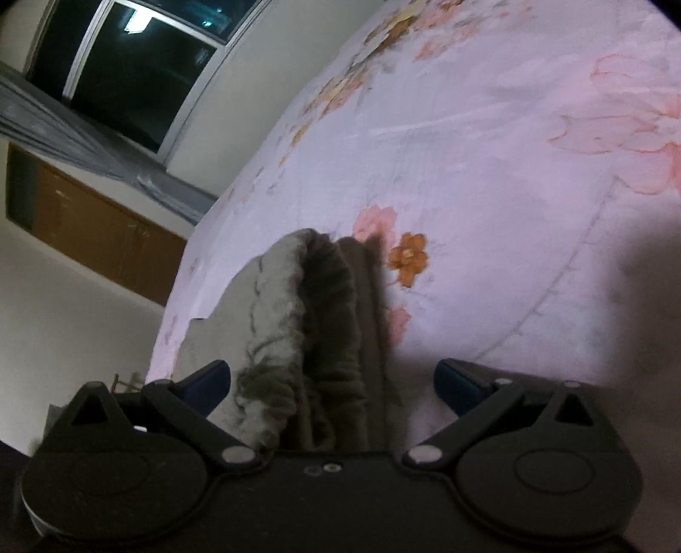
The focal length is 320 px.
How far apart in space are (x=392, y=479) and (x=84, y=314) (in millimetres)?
2925

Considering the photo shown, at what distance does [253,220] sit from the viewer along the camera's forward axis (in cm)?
52.9

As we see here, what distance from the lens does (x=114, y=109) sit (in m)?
1.41

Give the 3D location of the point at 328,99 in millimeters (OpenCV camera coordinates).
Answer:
(-12, -372, 536)

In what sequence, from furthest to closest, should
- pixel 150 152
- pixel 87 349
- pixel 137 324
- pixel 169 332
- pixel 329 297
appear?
1. pixel 137 324
2. pixel 87 349
3. pixel 150 152
4. pixel 169 332
5. pixel 329 297

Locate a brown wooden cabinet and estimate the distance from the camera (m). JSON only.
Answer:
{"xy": [102, 230], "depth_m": 1.923}

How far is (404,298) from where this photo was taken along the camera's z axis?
163 millimetres

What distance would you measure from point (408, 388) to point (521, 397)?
6.4 cm

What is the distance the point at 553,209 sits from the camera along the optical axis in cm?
10.9

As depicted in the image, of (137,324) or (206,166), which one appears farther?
(137,324)

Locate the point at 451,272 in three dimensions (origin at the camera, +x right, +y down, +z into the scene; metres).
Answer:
(0.056, -0.009, 0.145)

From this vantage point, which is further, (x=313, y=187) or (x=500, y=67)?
(x=313, y=187)

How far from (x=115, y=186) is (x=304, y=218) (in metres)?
2.11

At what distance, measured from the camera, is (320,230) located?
0.28m

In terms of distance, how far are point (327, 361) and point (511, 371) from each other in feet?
0.26

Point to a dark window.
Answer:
(128, 72)

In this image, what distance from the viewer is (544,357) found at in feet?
0.30

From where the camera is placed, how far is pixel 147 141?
161.0cm

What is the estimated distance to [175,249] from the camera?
212.3 cm
